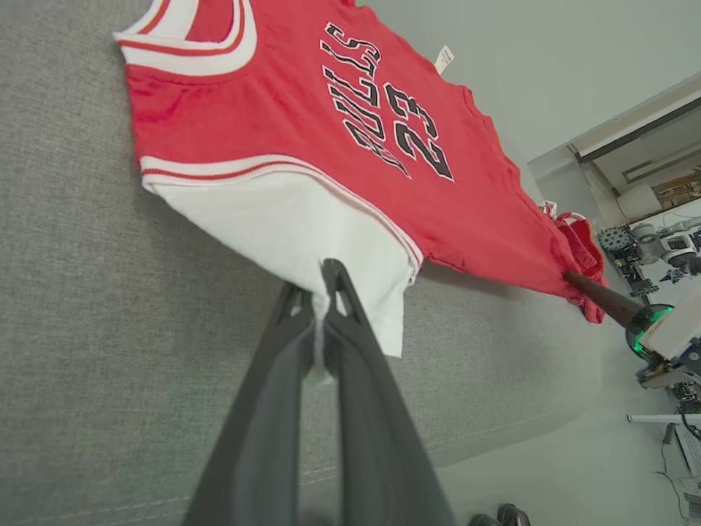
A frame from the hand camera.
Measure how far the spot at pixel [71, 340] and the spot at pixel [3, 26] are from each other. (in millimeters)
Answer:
~133 millimeters.
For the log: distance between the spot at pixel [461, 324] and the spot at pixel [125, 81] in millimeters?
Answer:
~285 millimeters.
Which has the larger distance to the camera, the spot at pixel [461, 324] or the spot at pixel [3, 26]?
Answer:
The spot at pixel [461, 324].
